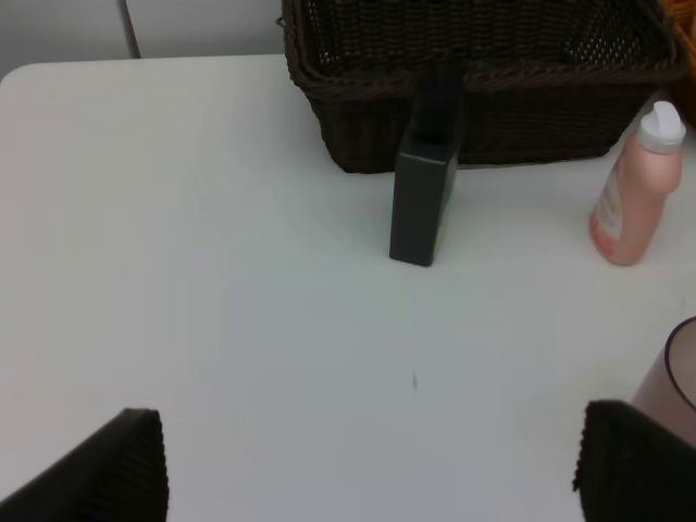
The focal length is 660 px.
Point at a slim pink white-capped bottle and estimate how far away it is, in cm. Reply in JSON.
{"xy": [630, 208], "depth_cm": 45.2}
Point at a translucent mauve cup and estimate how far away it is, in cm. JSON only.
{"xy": [680, 371], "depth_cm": 34.4}
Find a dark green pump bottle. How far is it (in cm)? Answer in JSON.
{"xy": [423, 208], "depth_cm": 43.6}
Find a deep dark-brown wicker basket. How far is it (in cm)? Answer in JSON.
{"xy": [522, 121], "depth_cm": 51.1}
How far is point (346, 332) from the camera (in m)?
0.448
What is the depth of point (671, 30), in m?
0.510
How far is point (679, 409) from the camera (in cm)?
31.9
